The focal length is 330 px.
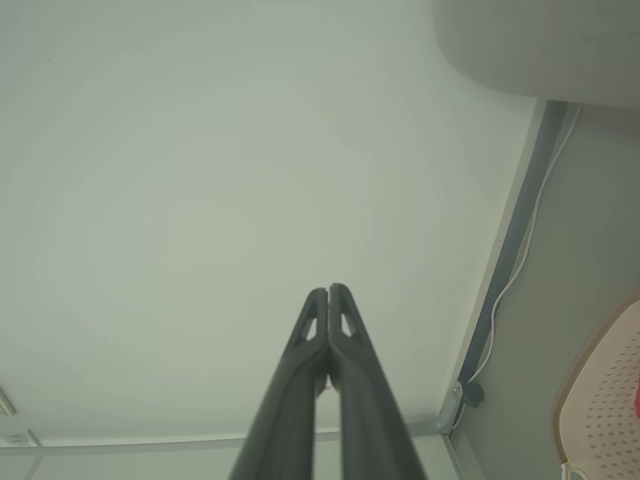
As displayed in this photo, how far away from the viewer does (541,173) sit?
672mm

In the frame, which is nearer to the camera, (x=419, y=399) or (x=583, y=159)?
(x=583, y=159)

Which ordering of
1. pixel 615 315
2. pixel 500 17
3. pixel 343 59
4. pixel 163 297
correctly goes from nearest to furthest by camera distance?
1. pixel 500 17
2. pixel 615 315
3. pixel 343 59
4. pixel 163 297

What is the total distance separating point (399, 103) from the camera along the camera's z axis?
0.61m

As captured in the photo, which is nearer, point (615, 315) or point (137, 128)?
point (615, 315)

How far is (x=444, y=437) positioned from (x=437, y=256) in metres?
0.62

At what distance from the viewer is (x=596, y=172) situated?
55.8 centimetres

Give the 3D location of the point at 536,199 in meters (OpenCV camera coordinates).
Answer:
(0.461, -0.086, 0.694)

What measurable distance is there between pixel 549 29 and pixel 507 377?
2.614 feet

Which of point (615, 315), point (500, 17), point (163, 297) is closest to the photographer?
point (500, 17)

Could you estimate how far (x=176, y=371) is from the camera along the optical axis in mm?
824

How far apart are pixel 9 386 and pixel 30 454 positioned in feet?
0.86

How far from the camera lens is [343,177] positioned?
653 mm

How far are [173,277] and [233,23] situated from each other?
19.21 inches

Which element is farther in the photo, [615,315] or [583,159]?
[583,159]

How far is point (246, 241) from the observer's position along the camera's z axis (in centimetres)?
69.0

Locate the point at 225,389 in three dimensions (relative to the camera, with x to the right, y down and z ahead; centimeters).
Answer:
(-26.1, 40.7, 86.9)

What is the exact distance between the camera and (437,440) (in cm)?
95.1

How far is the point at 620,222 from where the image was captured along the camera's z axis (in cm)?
50.6

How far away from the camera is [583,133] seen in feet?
1.93

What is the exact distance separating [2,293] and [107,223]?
31.0 centimetres

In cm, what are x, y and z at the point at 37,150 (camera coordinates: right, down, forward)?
(-49.3, -15.6, 57.8)

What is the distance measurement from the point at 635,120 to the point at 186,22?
27.59 inches
